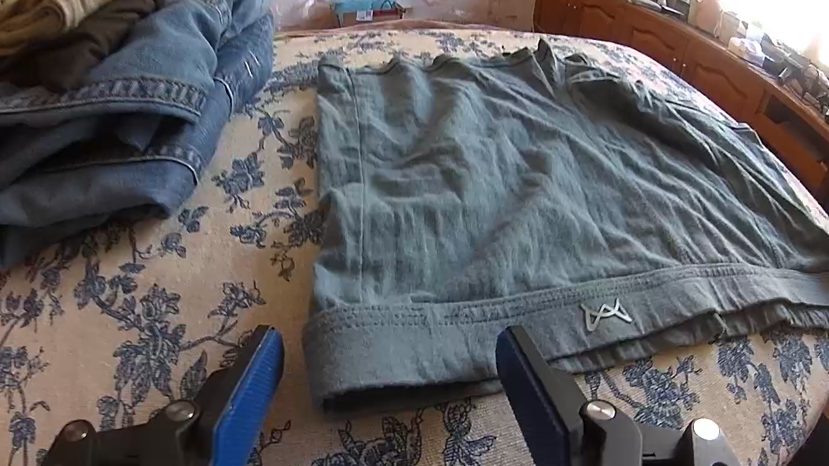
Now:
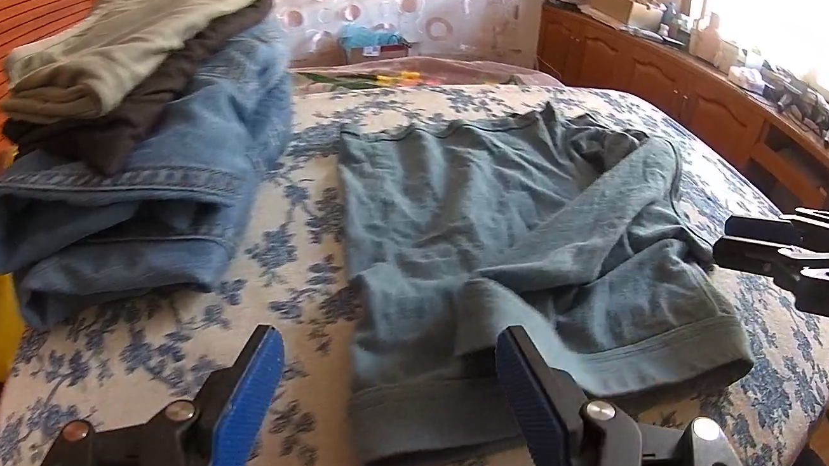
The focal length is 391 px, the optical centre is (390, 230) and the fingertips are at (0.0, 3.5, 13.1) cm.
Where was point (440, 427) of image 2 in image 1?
[419, 359]
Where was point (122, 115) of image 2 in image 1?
[83, 32]
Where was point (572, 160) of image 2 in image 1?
[569, 97]
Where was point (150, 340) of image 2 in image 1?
[104, 273]
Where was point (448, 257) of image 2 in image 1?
[430, 176]
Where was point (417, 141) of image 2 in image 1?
[401, 73]
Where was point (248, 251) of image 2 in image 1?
[215, 178]
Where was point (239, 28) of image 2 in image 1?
out of view
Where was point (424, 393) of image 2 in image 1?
[398, 318]
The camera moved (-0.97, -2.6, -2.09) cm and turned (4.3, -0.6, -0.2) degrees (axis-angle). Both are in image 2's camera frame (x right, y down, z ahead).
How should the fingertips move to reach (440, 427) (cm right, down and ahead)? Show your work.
Match in image 1: (419, 359)
Lens distortion: too large to triangulate
Depth ≈ 13.3 cm
Right of the camera ≈ 1.9 cm
Down from the camera ≈ 7.4 cm
From the fingertips = (right, down, depth) − fingertips = (1.9, 7.4, 13.3) − (0.0, 3.5, 13.1) = (1.9, 3.9, 0.2) cm
Between the fingers? no
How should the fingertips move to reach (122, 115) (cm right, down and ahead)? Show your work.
Match in image 1: (83, 32)
Lens distortion: too large to triangulate
Depth ≈ 14.4 cm
Right of the camera ≈ -12.4 cm
Down from the camera ≈ -5.3 cm
From the fingertips = (right, down, depth) − fingertips = (-12.4, -5.3, 14.4) − (0.0, 3.5, 13.1) = (-12.4, -8.8, 1.3) cm
Between the fingers? no
